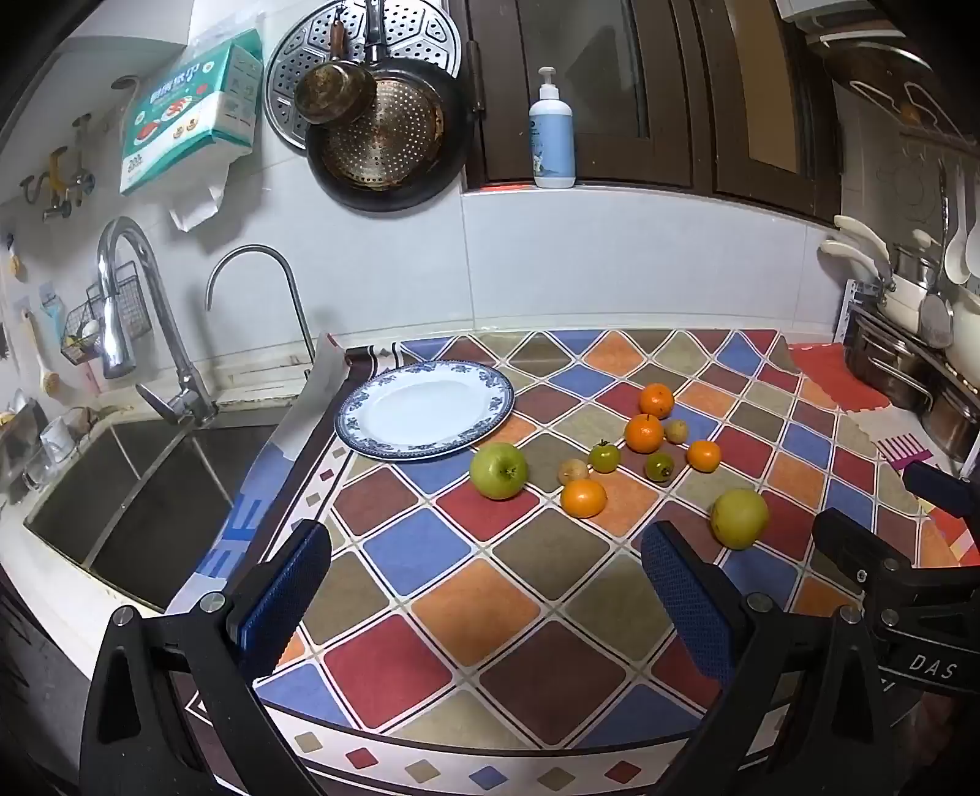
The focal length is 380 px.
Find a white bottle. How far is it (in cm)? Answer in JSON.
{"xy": [552, 139], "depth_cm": 40.1}
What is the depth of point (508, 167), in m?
0.478
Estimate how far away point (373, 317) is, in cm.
55.1
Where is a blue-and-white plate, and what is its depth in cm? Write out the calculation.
Location: (423, 410)
Edges: (337, 431), (512, 389)
Apparent size = √((512 − 337)² + (431 − 389)²) = 180 px
True size ≈ 21.7 cm
Distance = focal length × true size ÷ apparent size = 380 × 21.7 ÷ 180 = 45.8 cm
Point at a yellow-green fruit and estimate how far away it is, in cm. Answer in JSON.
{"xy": [740, 515], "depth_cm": 23.3}
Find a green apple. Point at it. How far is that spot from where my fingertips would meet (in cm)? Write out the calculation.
Where the fingertips would meet: pixel (485, 514), depth ≈ 13.1 cm
Green apple: pixel (498, 468), depth ≈ 30.8 cm
Ahead = object depth − fingertip depth = 30.8 − 13.1 = 17.7 cm
Right of the fingertips ≈ 1.1 cm
Down from the fingertips ≈ 0.9 cm
Distance = √(ahead² + right² + down²) = √(17.7² + 1.1² + 0.9²) = 17.8 cm
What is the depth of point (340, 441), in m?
0.425
